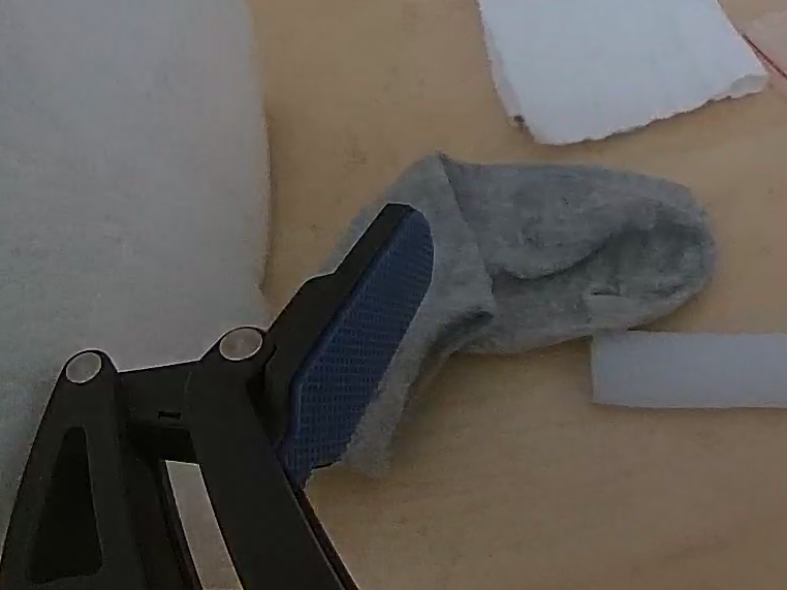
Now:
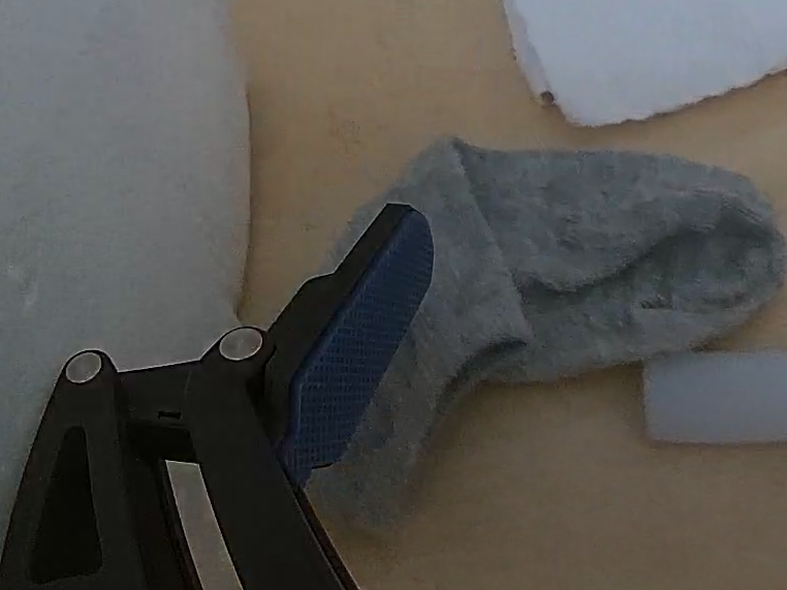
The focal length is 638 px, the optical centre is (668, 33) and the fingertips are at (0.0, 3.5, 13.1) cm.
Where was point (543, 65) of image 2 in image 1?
[517, 93]
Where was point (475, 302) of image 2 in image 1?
[454, 285]
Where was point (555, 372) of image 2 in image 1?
[518, 345]
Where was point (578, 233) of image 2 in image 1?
[540, 232]
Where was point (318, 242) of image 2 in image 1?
[320, 243]
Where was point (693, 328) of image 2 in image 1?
[634, 311]
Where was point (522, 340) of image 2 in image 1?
[491, 316]
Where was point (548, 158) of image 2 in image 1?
[519, 171]
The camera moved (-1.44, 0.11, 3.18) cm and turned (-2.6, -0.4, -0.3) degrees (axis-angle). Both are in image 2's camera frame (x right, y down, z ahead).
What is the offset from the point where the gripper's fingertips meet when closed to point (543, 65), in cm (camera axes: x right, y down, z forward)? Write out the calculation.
In image 1: (517, 93)
Lens distortion: too large to triangulate
Estimated depth ≈ 18.6 cm
Right of the camera = (x - centre x) * depth / focal length = (543 - 668) * 18.6 / 638 = -3.6 cm
Down from the camera = (y - centre y) * depth / focal length = (65 - 33) * 18.6 / 638 = 0.9 cm
Offset = (right, down, depth) - fingertips = (-3.6, 0.9, 18.6) - (0.0, 3.5, 13.1) = (-3.6, -2.6, 5.5) cm
Between the fingers? no
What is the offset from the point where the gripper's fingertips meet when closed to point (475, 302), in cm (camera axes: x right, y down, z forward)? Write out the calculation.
In image 1: (454, 285)
Lens distortion: large, but it mostly cancels out here
Without the rotation = (454, 285) rotated by (2.6, 0.4, 0.3) degrees = (461, 250)
Disparity in y = 250 - 302 = -52 px
Pixels from centre = 250 - 33 = 217 px
Depth = (focal length * move down - pixels from centre * move ahead) / disparity = (638 * 0.11 - 217 * 3.18) / (-52) = (70.18 - 690.06) / (-52) = -619.88 / (-52) = 11.9 cm
Right of the camera ≈ -4.0 cm
Down from the camera ≈ 5.5 cm
Offset = (right, down, depth) - fingertips = (-4.0, 5.5, 11.9) - (0.0, 3.5, 13.1) = (-4.0, 2.0, -1.2) cm
Between the fingers? maybe
